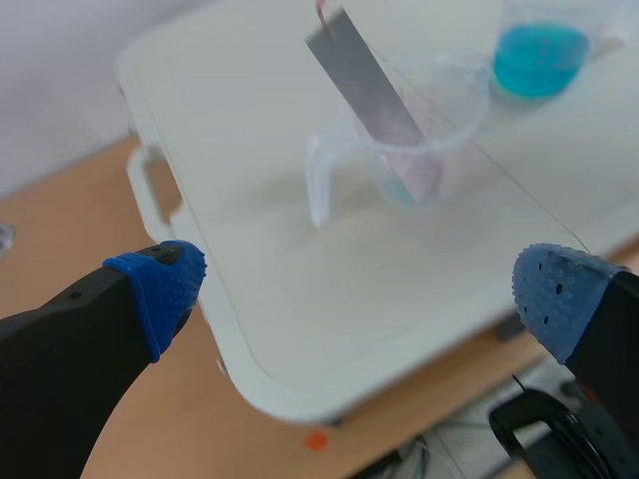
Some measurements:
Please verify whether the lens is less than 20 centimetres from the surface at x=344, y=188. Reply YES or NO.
NO
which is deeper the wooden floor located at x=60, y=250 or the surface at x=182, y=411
The wooden floor located at x=60, y=250
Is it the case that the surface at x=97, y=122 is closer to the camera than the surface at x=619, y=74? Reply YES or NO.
NO
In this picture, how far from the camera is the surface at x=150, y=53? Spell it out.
Fifty centimetres
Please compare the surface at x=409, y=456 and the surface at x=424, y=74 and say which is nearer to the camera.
The surface at x=424, y=74
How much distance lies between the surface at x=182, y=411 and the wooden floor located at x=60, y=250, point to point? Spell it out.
Thirty-nine centimetres
